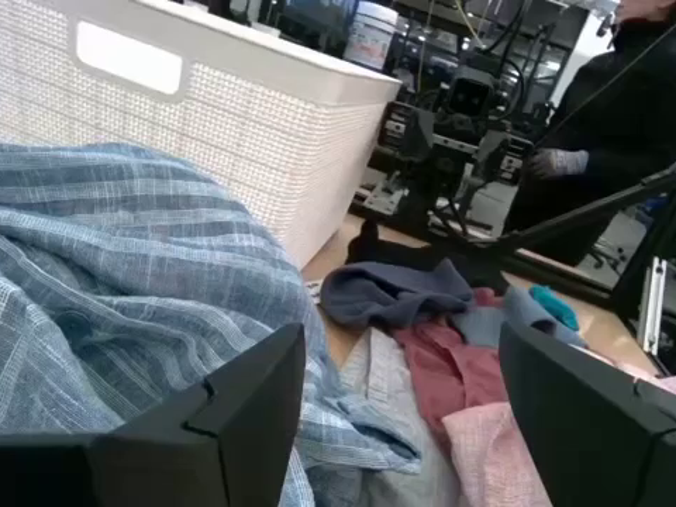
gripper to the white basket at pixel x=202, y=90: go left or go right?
Left
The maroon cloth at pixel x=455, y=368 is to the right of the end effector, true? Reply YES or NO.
YES
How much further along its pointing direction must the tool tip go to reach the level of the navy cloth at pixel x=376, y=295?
Roughly 31.6 cm
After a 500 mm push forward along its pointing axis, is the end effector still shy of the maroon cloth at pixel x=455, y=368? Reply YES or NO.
NO
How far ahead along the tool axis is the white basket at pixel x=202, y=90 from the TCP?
Roughly 23.2 cm
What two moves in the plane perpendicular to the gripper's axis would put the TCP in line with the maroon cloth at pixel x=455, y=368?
7.5 cm right; 17.1 cm down
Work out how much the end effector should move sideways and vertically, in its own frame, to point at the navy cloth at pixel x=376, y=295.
0.8 cm right; 13.3 cm down
